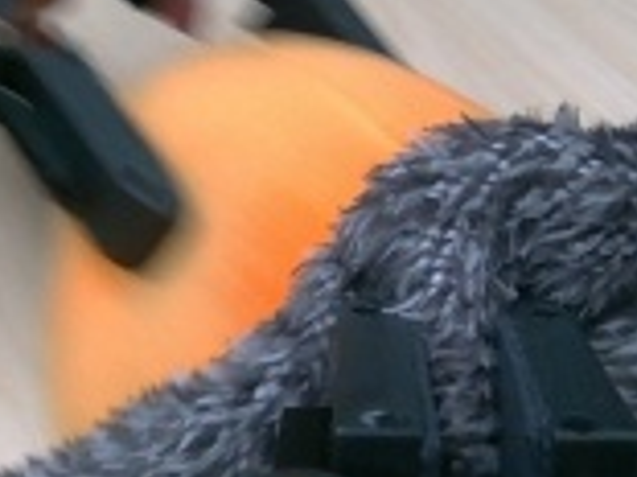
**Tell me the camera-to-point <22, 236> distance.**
28.2 centimeters

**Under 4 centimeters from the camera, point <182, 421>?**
no

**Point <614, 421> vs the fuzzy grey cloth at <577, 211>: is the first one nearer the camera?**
yes

